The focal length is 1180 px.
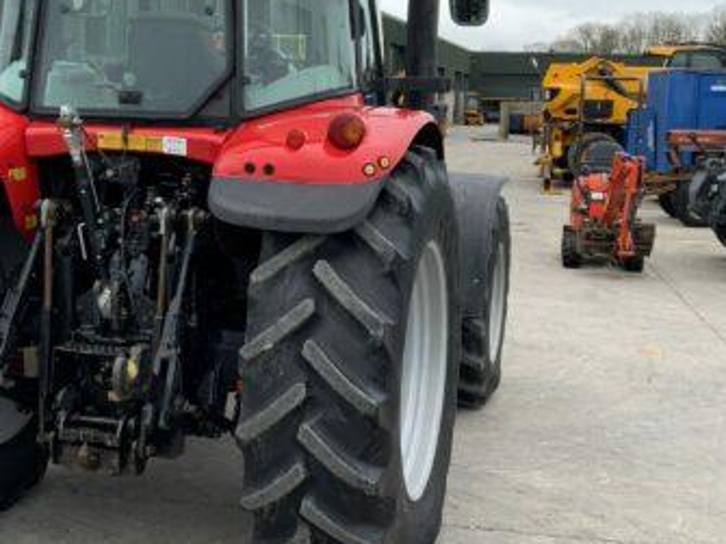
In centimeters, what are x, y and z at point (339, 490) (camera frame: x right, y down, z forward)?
(-7, 64, 346)

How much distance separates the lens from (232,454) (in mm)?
5334

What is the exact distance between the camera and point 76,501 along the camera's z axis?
4671mm

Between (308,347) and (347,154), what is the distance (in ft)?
1.98

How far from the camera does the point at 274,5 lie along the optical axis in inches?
162

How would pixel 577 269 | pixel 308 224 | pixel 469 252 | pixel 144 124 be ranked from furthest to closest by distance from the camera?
pixel 577 269
pixel 469 252
pixel 144 124
pixel 308 224

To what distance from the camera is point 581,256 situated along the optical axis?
11.8 metres

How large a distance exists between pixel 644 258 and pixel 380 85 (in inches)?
315

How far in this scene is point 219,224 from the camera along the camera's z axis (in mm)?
3962

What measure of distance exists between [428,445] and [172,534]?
1012 mm

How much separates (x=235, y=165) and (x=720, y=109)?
50.4 feet

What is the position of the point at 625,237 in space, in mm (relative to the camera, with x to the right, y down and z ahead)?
(2492, -336, 11372)

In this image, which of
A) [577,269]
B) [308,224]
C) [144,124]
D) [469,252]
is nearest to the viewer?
[308,224]

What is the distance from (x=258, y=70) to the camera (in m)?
4.05

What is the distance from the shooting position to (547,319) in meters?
9.11

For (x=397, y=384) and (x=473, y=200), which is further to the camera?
(x=473, y=200)

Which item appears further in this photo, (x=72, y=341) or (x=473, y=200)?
(x=473, y=200)

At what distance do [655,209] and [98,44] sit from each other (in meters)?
16.3

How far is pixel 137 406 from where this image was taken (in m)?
3.80

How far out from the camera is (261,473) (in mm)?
3497

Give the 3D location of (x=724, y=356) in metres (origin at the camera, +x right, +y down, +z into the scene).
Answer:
(2.39, 0.55, 7.98)

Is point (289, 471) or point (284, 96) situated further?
point (284, 96)

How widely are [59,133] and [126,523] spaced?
5.02 ft
